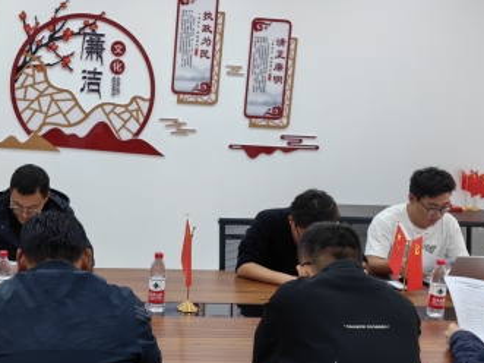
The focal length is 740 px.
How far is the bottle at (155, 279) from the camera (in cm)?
280.4
